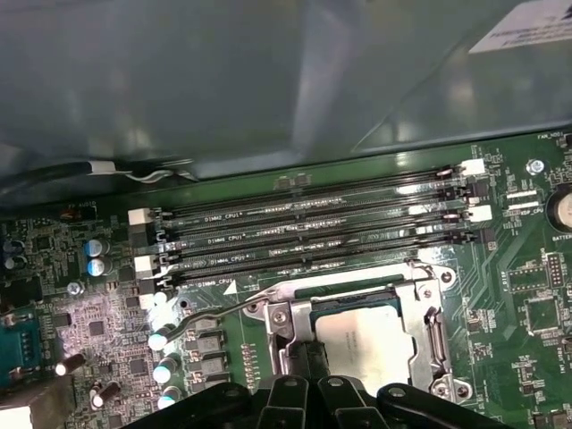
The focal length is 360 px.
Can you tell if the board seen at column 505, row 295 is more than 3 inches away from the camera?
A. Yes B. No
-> A
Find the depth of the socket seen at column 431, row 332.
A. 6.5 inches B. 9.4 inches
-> A
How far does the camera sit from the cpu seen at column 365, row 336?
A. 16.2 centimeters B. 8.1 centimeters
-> A
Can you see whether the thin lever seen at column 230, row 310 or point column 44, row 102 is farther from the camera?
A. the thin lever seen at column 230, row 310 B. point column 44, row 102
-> A
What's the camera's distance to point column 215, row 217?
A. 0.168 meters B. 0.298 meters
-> A
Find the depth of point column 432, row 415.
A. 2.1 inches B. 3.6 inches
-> B
